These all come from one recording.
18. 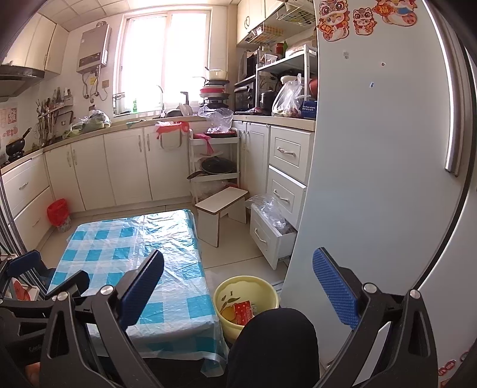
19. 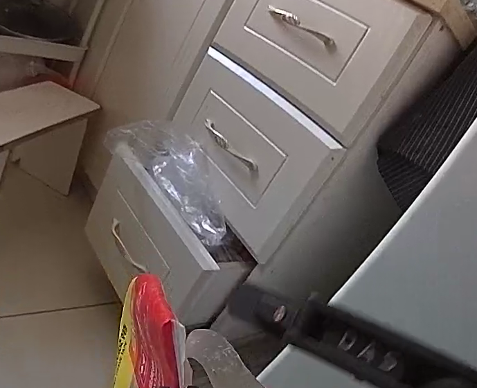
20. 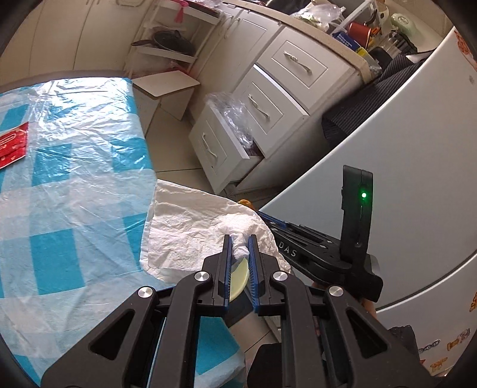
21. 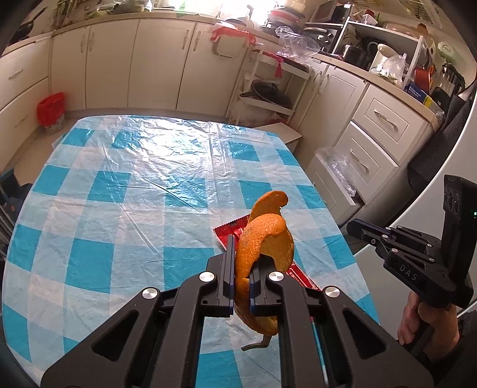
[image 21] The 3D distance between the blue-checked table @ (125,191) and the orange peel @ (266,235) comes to 19.8 centimeters.
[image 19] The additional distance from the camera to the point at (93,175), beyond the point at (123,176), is 26.9 centimeters.
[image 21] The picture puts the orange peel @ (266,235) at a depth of 9.7 centimeters.
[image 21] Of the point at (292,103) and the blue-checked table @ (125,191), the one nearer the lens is the blue-checked table @ (125,191).
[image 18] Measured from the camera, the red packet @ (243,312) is 61.2 centimeters away.
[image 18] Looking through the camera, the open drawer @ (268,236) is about 88.3 centimeters away.
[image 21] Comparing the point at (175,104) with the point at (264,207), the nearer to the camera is the point at (264,207).
